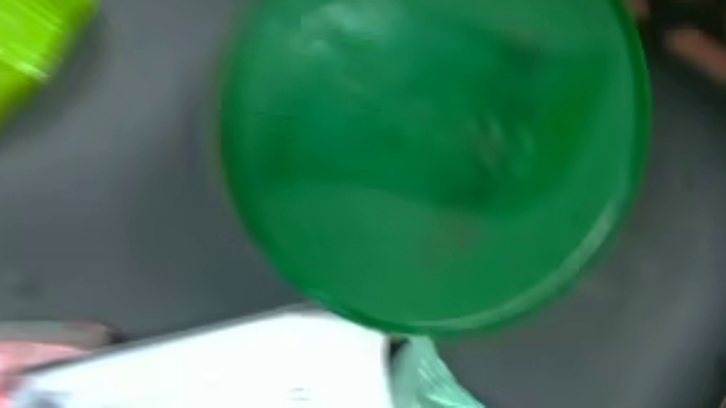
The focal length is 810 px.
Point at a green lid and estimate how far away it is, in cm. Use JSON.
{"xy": [438, 103], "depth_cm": 11.8}
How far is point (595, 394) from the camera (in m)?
0.23
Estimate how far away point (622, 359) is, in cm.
22.9
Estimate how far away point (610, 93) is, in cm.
12.2
